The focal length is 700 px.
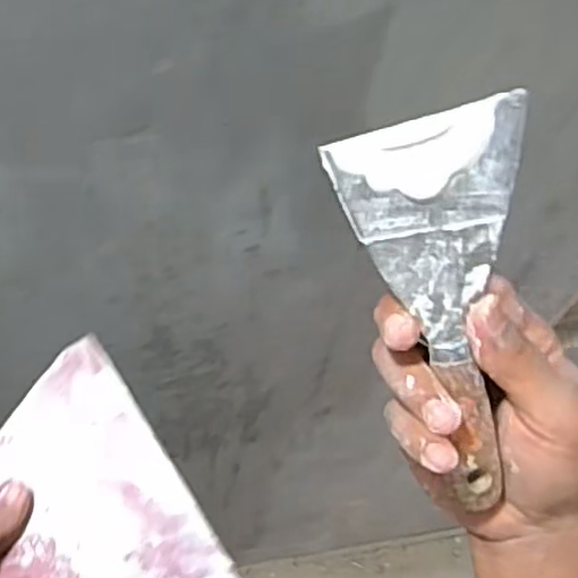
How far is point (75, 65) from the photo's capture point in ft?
1.242

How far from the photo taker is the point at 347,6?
41.1cm

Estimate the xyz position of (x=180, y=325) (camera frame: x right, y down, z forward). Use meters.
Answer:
(-0.097, 0.033, 0.603)

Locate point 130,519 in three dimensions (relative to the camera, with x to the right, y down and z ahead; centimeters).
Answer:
(-8.6, 12.5, 36.0)

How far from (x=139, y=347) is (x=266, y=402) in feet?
0.713

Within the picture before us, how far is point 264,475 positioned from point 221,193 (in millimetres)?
541

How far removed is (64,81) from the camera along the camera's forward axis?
1.258 ft

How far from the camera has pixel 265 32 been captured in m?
0.408

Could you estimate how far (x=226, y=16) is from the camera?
1.280ft

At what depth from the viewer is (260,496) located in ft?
3.292

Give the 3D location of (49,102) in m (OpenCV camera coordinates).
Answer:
(-0.137, -0.105, 0.390)

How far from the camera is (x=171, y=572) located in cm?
34.9

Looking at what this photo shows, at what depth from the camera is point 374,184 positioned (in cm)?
29.5

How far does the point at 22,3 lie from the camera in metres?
0.342

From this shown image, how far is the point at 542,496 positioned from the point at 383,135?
0.550 ft
